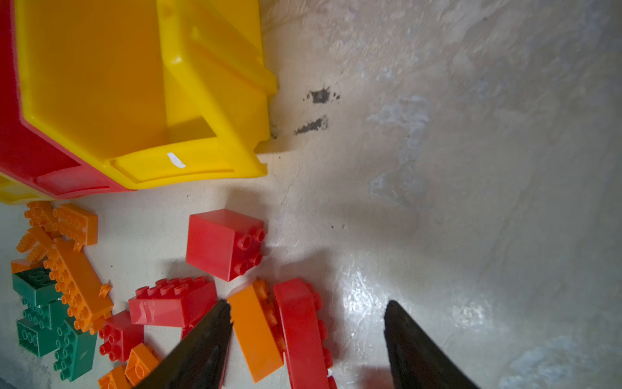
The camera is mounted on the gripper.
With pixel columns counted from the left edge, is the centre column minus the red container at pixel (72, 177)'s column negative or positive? positive
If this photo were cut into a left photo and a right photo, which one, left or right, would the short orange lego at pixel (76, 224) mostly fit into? left
